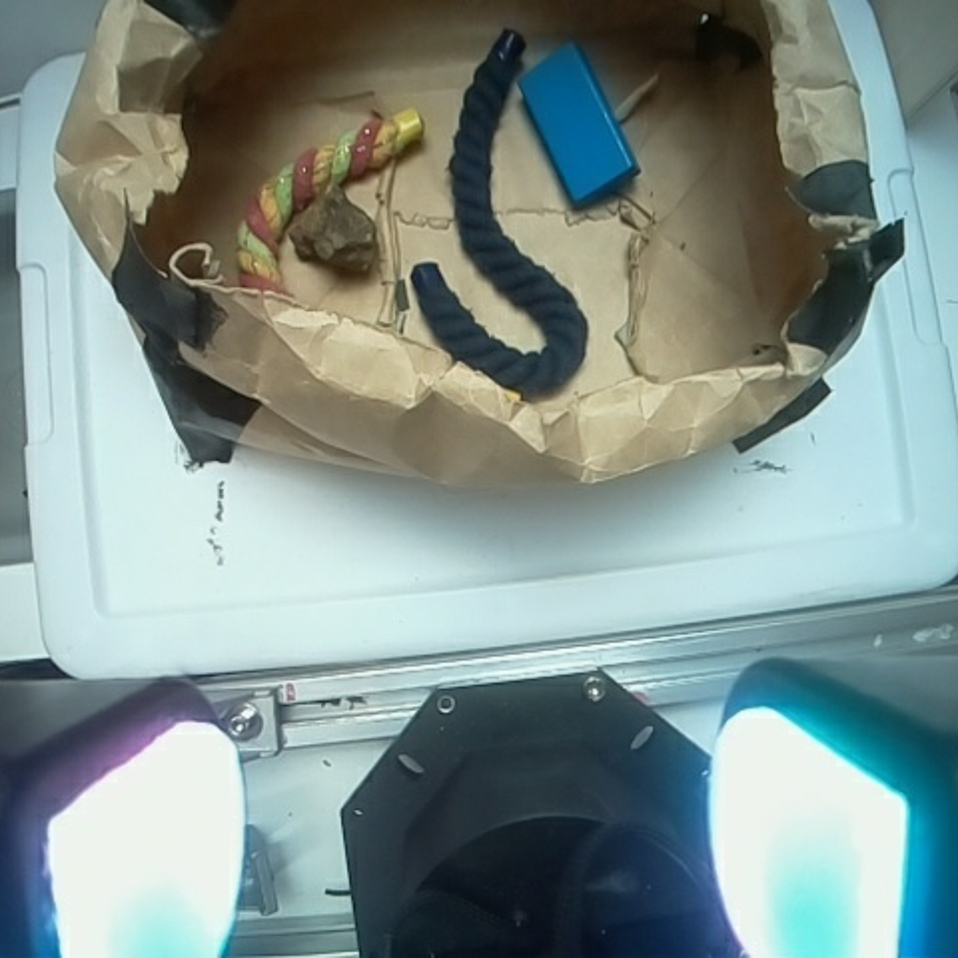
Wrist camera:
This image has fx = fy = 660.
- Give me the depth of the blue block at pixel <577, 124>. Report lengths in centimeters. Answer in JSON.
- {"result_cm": 28.2}
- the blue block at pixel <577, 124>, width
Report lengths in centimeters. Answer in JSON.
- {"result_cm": 3.3}
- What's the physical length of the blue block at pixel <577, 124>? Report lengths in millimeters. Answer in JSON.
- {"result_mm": 67}
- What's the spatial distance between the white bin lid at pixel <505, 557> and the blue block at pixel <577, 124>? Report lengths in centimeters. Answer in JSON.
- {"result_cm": 19.2}
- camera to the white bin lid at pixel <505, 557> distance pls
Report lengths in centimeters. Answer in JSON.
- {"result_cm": 29.0}
